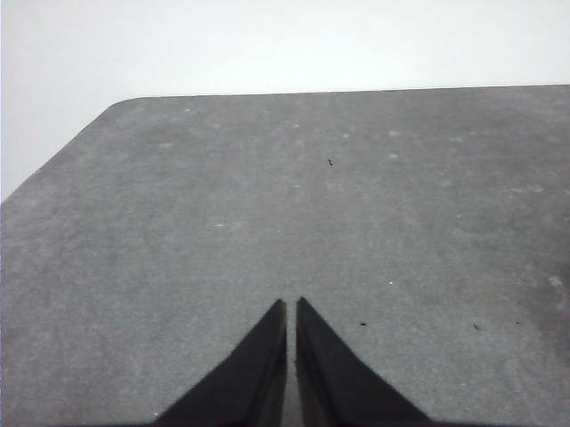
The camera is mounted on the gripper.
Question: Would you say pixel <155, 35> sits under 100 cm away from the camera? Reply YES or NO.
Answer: YES

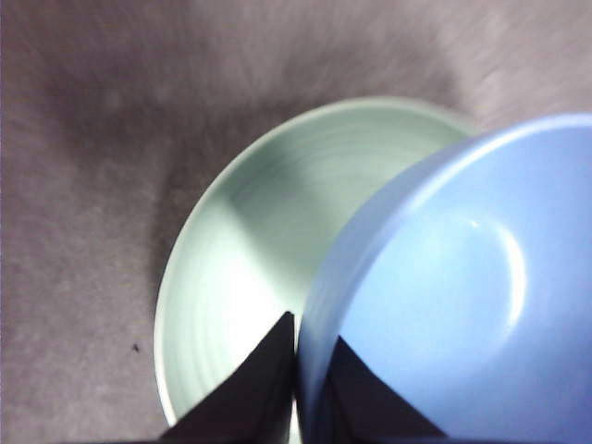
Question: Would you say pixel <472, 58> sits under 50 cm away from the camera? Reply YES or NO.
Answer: YES

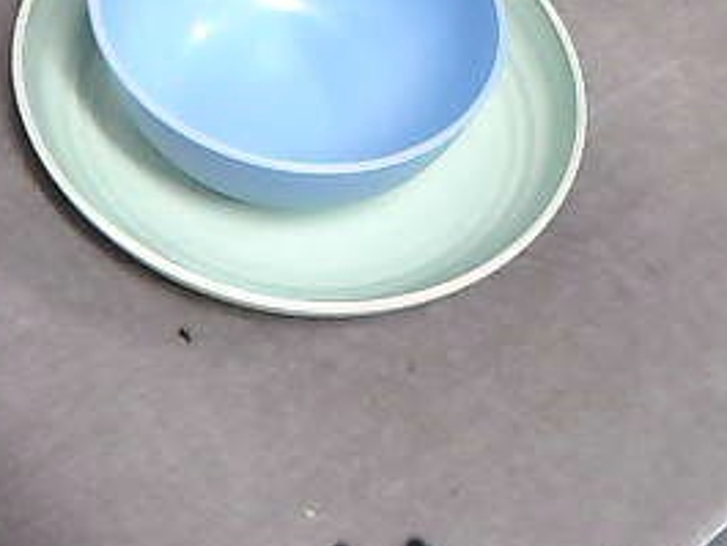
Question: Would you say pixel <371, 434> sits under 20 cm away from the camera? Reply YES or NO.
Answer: NO

